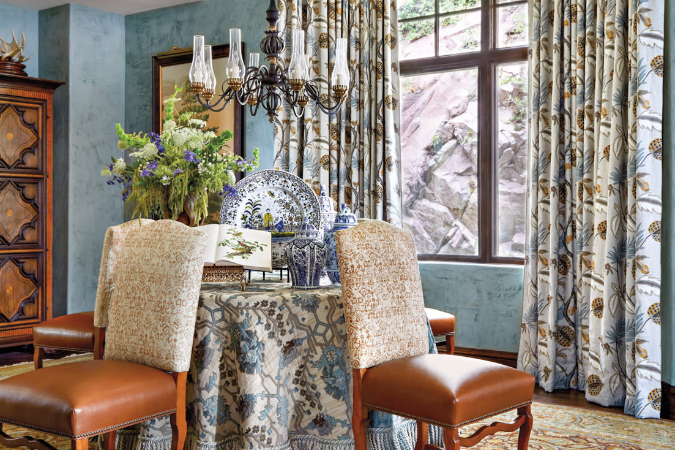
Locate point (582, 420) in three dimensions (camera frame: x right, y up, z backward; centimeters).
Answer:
(134, -107, -380)

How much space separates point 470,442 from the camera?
9.05 feet

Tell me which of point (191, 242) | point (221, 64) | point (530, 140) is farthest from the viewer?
point (221, 64)

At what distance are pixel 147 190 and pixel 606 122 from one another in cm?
266

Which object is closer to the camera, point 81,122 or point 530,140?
point 530,140

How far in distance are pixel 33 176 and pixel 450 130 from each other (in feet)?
11.5

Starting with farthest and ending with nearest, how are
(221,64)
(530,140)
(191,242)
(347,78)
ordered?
(221,64) → (530,140) → (347,78) → (191,242)

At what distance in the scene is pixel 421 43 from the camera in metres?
5.47

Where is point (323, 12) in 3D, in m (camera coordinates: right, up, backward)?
(-0.11, 1.63, -5.43)

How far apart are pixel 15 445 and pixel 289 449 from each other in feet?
3.37

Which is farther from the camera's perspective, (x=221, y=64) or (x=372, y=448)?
(x=221, y=64)

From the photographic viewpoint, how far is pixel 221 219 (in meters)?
3.50

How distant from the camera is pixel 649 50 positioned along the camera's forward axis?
12.7ft

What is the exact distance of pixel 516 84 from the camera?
505 cm

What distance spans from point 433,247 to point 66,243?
3.24 meters

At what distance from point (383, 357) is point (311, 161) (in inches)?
111

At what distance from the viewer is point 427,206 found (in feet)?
17.9

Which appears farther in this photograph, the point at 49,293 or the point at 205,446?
the point at 49,293

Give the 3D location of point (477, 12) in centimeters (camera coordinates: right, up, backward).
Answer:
(104, 158, -520)

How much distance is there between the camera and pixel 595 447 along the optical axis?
3.31 meters

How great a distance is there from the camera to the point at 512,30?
16.6ft

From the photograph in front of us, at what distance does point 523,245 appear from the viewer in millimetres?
5033

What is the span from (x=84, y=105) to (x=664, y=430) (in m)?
5.30
